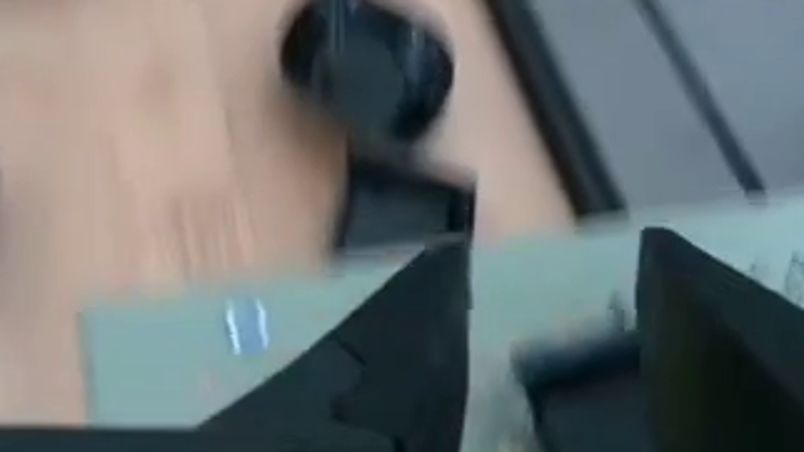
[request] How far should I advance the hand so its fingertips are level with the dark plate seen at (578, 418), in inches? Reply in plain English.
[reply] The forward offset of the dark plate seen at (578, 418) from the gripper's fingertips along the gripper's pointing direction is 1.6 in.
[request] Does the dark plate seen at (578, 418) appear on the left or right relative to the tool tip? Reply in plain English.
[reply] Compared with the jaws, the dark plate seen at (578, 418) is off to the right.
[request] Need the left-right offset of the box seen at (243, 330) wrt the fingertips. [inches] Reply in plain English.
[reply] Lining my fingers up with the box seen at (243, 330) takes a sideways move of 2.2 in to the left.
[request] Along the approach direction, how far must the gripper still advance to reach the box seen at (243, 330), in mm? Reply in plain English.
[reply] Moving straight along its axis, the tool tip reaches the level of the box seen at (243, 330) after 39 mm.
